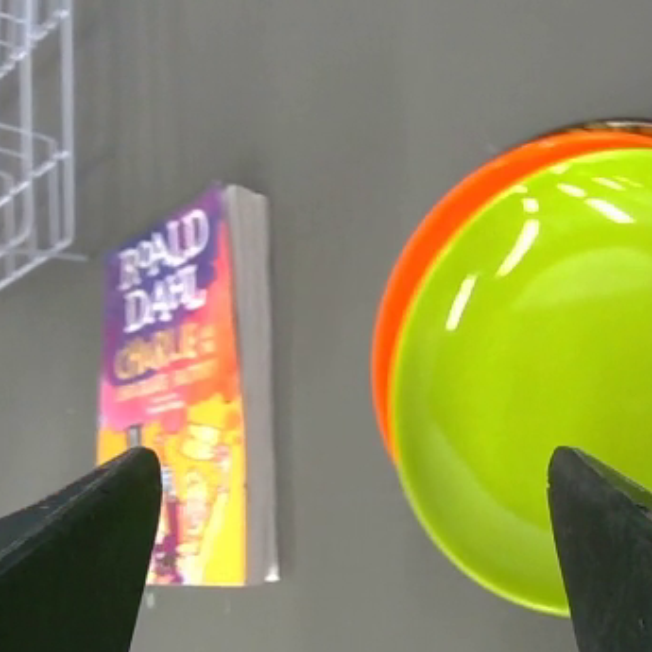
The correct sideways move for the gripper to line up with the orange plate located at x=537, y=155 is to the right.
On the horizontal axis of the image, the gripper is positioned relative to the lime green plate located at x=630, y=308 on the left.
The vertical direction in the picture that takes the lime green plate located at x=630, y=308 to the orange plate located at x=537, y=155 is up.
